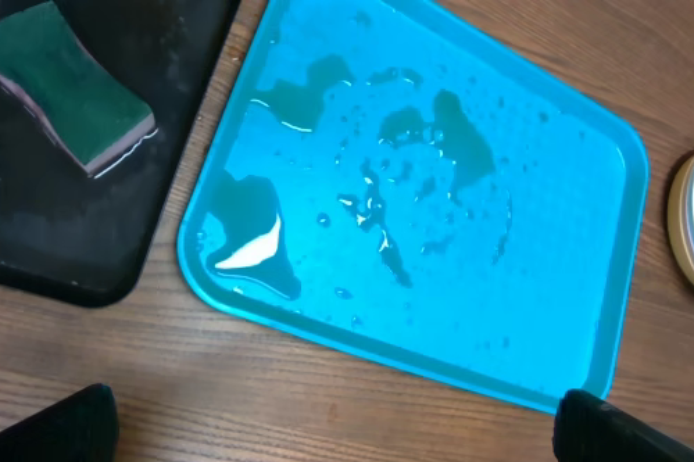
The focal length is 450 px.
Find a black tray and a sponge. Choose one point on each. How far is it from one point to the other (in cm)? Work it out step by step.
Black tray: pixel (3, 217), depth ≈ 27.5 cm
Sponge: pixel (95, 118), depth ≈ 27.3 cm
Gap across the image ≈ 8.3 cm
Depth gap = 27.5 − 27.3 = 0.2 cm
Total distance = √(gap across the image² + depth gap²) = √(8.3² + 0.2²) = 8.3 cm
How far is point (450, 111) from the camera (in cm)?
39.7
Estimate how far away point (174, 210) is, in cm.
31.5
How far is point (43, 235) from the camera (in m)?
0.282
